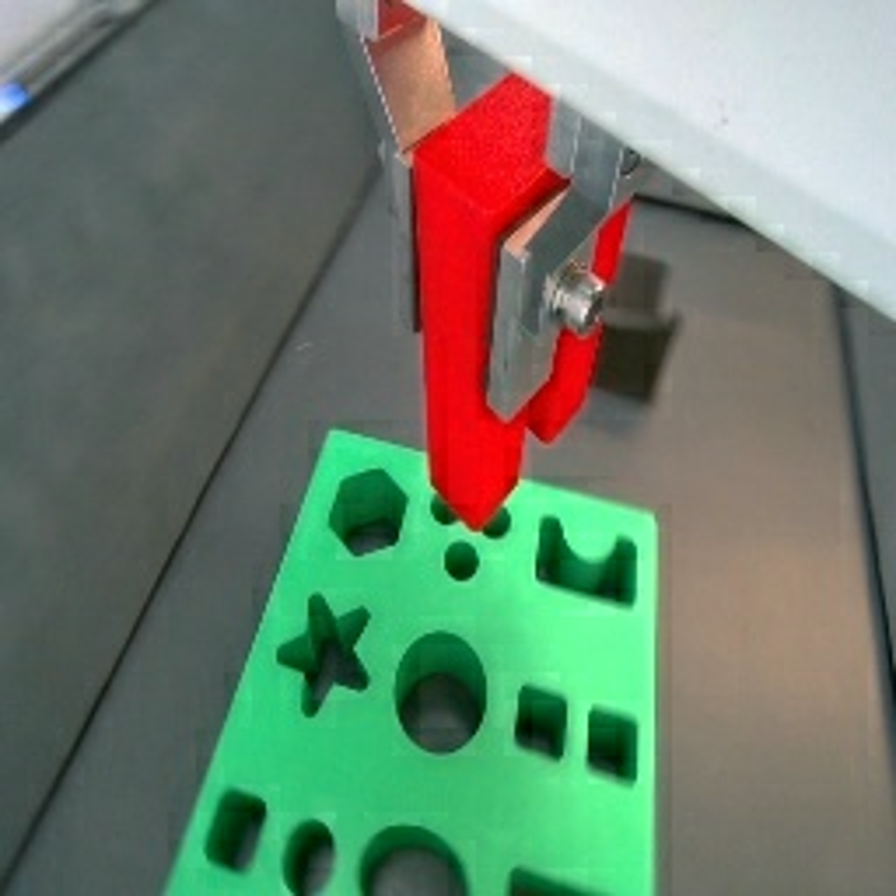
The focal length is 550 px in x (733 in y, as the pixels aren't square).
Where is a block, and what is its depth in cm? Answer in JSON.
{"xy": [425, 694], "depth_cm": 35.4}
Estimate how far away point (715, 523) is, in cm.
41.7
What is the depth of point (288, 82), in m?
0.546
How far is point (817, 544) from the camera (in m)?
0.408
